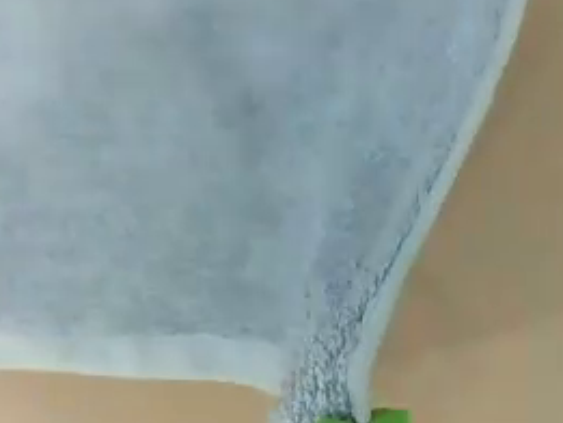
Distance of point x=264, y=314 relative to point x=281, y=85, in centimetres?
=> about 8.9 centimetres
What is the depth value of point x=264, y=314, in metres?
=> about 0.308 metres
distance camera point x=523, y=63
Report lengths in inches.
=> about 10.7 inches
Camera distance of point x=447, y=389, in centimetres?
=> about 29.9 centimetres
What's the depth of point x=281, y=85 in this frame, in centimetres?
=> about 29.0 centimetres
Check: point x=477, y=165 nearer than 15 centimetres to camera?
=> nope
